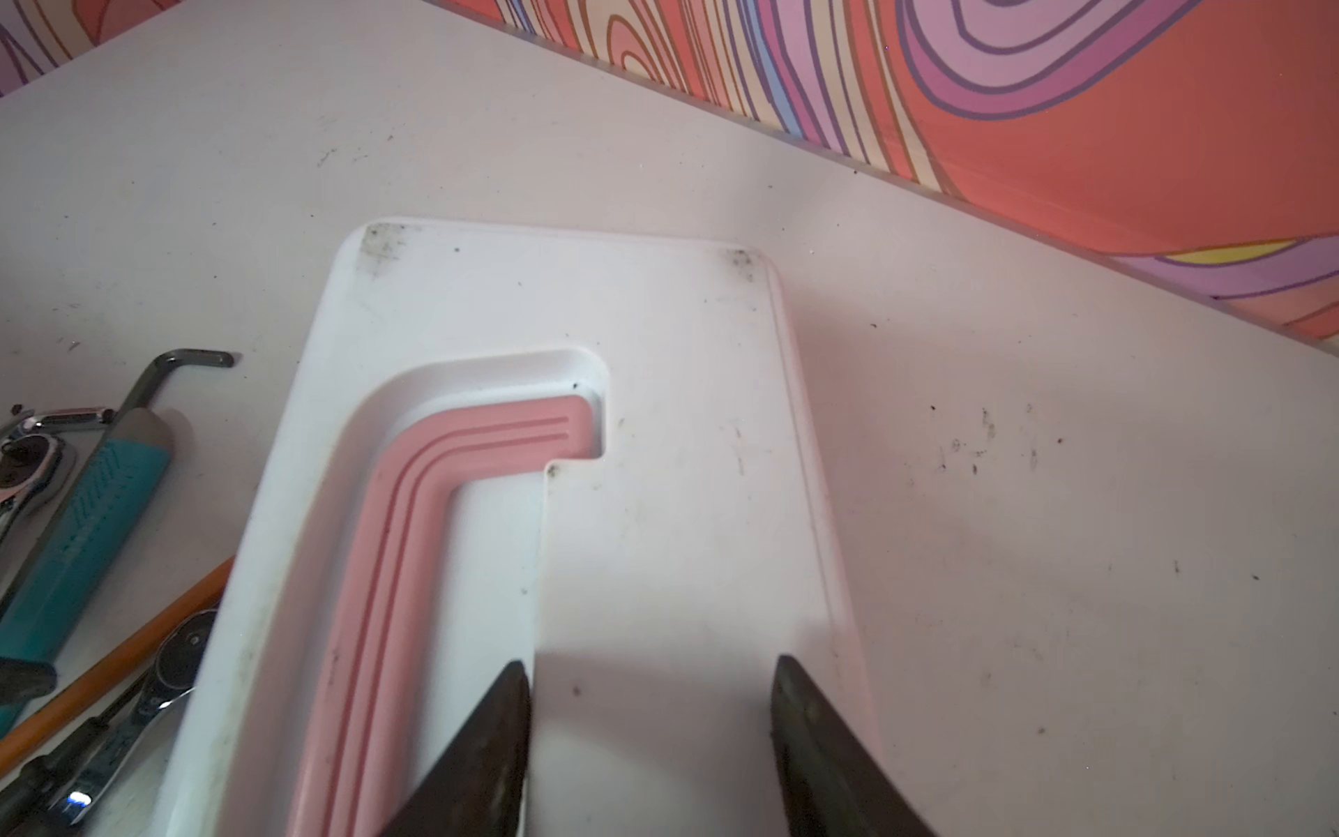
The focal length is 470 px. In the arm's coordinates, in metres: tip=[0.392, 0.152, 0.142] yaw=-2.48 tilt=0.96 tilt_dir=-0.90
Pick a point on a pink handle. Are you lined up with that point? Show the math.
Pink handle: pixel (499, 440)
Where the gripper would land, going straight down: (637, 685)
Gap right in the picture ≈ -0.036 m
Gap up in the picture ≈ 0.052 m
Picture right, in the arm's axes = (cos(yaw), sin(yaw)) = (cos(-2.48), sin(-2.48)) = (-0.789, -0.614)
Picture up, in the arm's axes = (-sin(yaw), cos(yaw)) = (0.614, -0.789)
Move = gap right * picture right + gap up * picture up = -0.036 * (-0.789, -0.614) + 0.052 * (0.614, -0.789) = (0.060, -0.019) m
New position = tip + move = (0.392, 0.152) + (0.060, -0.019) = (0.452, 0.133) m
Distance to move = sqrt(0.060^2 + (-0.019)^2) = 0.063 m
Lined up (within 0.02 m)? 0.063 >= 0.02, so no
